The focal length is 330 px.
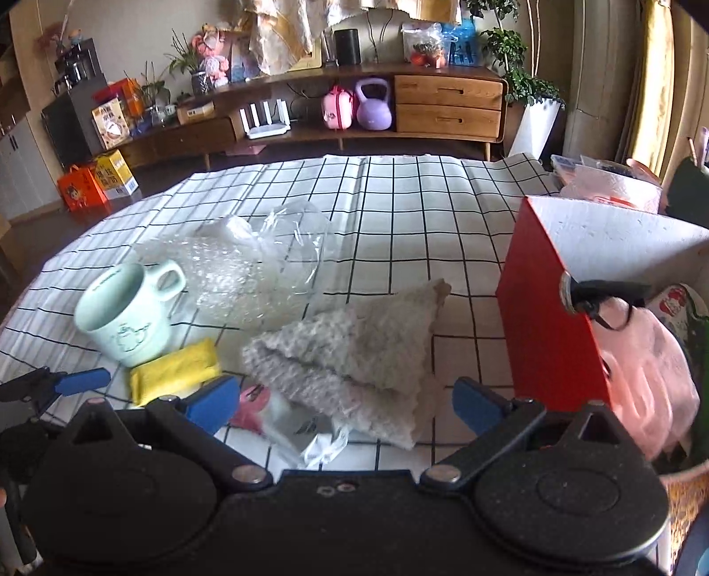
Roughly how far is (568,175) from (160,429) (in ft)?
1.668

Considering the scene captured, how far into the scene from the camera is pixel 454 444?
0.667 ft

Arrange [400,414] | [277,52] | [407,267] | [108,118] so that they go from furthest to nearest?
[108,118], [277,52], [407,267], [400,414]

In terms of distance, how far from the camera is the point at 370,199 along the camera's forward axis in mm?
417

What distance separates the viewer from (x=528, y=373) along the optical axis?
201mm

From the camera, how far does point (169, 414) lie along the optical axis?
76 millimetres

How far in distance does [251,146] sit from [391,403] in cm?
172.3

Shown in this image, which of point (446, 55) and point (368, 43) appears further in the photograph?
point (368, 43)

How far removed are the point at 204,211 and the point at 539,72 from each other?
1.648m

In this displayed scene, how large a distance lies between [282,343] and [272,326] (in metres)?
0.069

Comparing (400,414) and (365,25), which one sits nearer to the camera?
(400,414)

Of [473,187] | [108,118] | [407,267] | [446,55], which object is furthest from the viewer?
[108,118]

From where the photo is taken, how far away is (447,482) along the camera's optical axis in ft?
0.175

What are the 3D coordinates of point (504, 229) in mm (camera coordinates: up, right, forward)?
(83, 181, 345)

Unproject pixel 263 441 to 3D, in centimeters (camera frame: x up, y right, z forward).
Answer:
(-10.1, -6.1, 21.8)

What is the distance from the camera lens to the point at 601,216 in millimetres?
208

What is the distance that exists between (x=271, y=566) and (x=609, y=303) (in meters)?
0.228

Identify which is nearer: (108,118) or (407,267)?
(407,267)

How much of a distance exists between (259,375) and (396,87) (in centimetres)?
144.0

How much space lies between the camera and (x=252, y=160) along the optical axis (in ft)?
5.634

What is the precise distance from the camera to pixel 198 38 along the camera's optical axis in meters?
1.283

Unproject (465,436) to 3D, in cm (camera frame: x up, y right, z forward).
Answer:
(-9.3, 8.1, 20.6)

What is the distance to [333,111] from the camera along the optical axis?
4.498 ft
